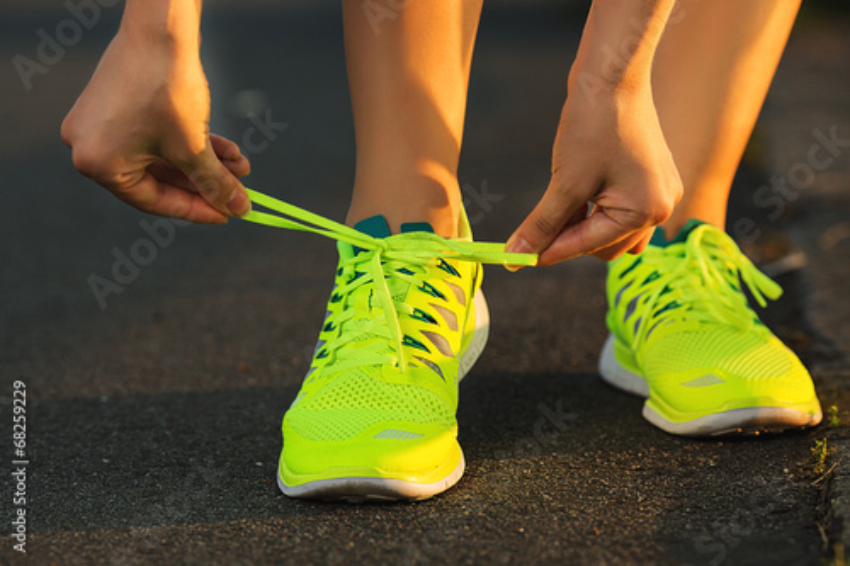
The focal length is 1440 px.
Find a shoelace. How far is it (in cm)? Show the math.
Pixel: (386, 250)
Edge pixels: (243, 216), (532, 264)
Size in the image = √((532 - 243)² + (264 - 216)²) = 293 px
Physical size ≈ 16.8 cm
Depth = focal length · physical size / size in the image = 1440 · 16.8 / 293 = 82.6 cm
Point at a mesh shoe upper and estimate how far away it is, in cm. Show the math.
Pixel: (701, 328)
Edge pixels: (629, 257), (813, 413)
Size in the image = √((813 - 629)² + (413 - 257)²) = 241 px
Physical size ≈ 14.7 cm
Depth = focal length · physical size / size in the image = 1440 · 14.7 / 241 = 87.8 cm
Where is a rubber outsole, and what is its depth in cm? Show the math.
Pixel: (706, 422)
Edge pixels: (602, 378), (816, 424)
Size in the image = √((816 - 602)² + (424 - 378)²) = 219 px
Physical size ≈ 12.6 cm
Depth = focal length · physical size / size in the image = 1440 · 12.6 / 219 = 82.8 cm
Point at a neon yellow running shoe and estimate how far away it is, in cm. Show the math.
Pixel: (386, 362)
Edge pixels: (356, 498), (417, 226)
Size in the image = √((417 - 356)² + (498 - 226)²) = 279 px
Physical size ≈ 15.7 cm
Depth = focal length · physical size / size in the image = 1440 · 15.7 / 279 = 81.0 cm
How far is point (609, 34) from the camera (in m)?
0.743
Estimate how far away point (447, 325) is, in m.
0.843
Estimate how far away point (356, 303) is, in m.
0.837
